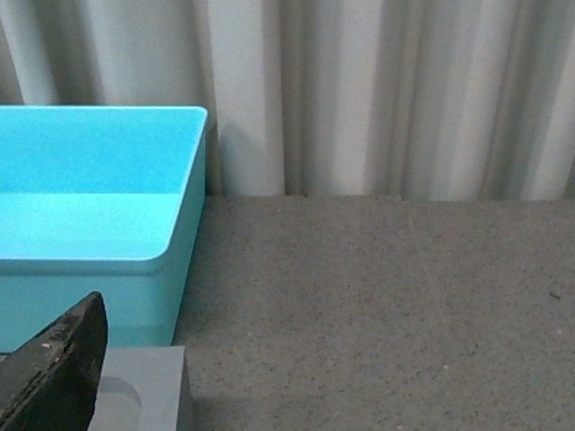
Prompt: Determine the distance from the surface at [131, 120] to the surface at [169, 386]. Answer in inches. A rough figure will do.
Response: 13

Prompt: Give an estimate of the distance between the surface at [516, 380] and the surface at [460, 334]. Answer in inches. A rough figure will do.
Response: 2

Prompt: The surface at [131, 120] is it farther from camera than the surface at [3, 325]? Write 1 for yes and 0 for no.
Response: 1

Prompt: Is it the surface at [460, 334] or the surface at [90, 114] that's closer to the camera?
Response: surface at [460, 334]

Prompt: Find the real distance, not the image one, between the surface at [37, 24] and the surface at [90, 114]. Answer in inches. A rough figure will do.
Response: 4

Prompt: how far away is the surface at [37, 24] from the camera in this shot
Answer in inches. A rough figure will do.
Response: 21

